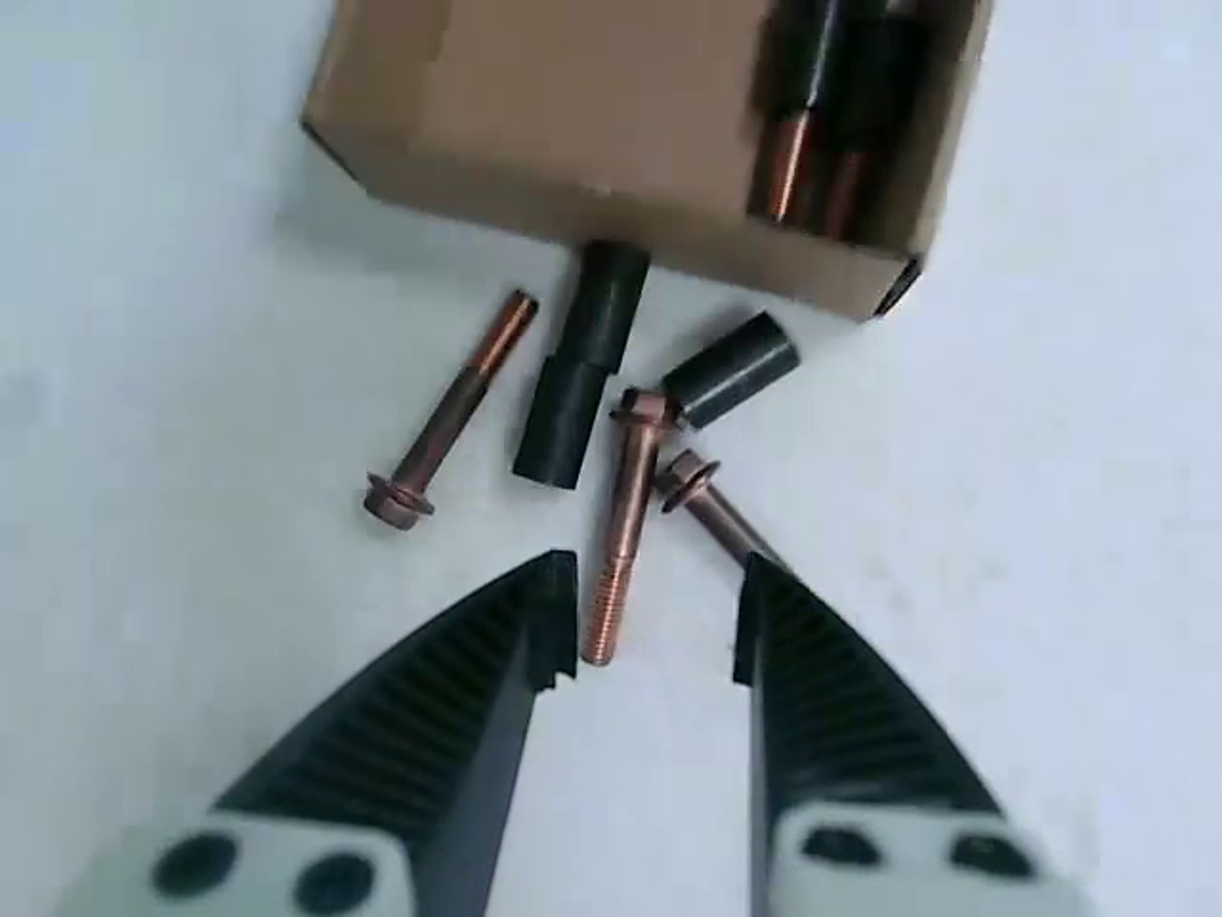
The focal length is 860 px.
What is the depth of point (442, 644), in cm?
11.2
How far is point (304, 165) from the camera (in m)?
0.248
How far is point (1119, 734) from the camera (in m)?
0.211
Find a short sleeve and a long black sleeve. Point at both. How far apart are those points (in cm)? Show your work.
Short sleeve: at (737, 369), depth ≈ 21.3 cm
Long black sleeve: at (575, 373), depth ≈ 21.9 cm
Gap across the image ≈ 4.1 cm
Depth gap = 21.9 - 21.3 = 0.6 cm
Straight-line distance = √(gap across the image² + depth gap²) = √(4.1² + 0.6²) = 4.1 cm
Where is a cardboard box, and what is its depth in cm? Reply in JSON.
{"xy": [575, 117], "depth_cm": 24.0}
